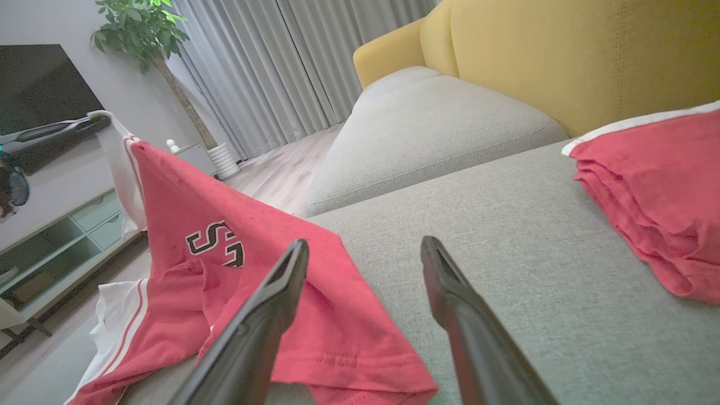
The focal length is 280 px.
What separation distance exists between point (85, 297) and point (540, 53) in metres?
2.53

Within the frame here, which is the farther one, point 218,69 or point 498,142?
point 218,69

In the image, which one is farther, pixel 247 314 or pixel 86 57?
pixel 86 57

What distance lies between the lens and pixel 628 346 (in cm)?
13.5

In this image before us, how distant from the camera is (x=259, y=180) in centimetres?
250.8

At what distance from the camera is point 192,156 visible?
256.8cm

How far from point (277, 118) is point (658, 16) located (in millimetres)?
3656

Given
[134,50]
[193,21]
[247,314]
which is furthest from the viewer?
[193,21]

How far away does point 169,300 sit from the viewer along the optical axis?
0.878 feet

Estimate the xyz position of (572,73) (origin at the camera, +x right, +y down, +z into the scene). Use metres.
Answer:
(0.368, -0.263, 0.469)

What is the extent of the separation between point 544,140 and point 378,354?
0.51 metres

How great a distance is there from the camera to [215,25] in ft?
9.94

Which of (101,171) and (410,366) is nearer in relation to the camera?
(410,366)

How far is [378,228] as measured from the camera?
0.31 metres

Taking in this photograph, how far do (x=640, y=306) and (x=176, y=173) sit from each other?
1.138 feet

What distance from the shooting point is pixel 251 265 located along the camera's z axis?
0.24m

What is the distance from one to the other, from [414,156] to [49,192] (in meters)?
2.50

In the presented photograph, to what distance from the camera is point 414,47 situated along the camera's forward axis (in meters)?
2.29

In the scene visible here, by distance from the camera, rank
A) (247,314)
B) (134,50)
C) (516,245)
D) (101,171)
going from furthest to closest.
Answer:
1. (134,50)
2. (101,171)
3. (516,245)
4. (247,314)

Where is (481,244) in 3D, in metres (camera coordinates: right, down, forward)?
(0.100, 0.016, 0.229)

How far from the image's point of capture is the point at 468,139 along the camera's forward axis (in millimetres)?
530

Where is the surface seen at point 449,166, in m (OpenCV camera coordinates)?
(0.166, -0.110, 0.522)

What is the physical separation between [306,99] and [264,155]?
2.880 ft
